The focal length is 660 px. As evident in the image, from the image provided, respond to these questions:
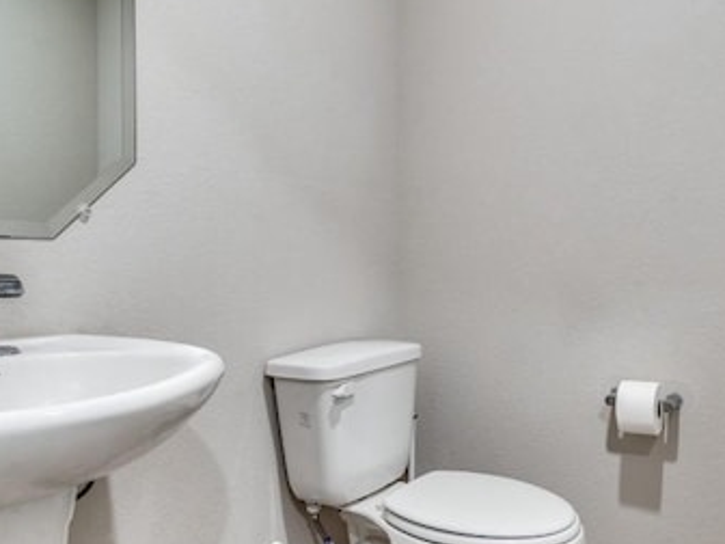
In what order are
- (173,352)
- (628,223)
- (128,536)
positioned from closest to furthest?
(173,352), (128,536), (628,223)

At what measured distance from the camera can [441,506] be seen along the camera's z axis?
4.75 feet

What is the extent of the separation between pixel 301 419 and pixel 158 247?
1.66 ft

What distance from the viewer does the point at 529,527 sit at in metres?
1.32

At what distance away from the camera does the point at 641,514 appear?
1641mm

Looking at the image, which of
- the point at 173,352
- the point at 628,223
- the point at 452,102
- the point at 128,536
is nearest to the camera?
the point at 173,352

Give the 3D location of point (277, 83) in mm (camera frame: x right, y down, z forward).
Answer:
(-196, -460, 1665)

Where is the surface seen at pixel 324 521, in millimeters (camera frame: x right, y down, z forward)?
(-89, 668, 1816)

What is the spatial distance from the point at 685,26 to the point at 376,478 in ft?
4.54

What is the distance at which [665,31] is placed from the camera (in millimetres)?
1579

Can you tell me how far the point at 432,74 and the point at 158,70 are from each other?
0.88 meters

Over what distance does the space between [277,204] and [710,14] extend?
117 cm

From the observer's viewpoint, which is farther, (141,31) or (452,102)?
(452,102)

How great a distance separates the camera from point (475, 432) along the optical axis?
6.33 feet

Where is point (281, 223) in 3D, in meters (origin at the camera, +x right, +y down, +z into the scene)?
(-0.19, -0.12, 1.68)

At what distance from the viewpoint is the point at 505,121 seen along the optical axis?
6.09 feet

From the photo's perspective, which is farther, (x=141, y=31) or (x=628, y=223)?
(x=628, y=223)

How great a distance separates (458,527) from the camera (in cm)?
135

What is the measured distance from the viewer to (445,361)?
1989 millimetres

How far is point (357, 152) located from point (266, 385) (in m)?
0.70

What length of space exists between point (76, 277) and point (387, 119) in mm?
1068

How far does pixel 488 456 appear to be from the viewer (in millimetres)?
1904

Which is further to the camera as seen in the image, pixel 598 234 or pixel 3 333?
pixel 598 234
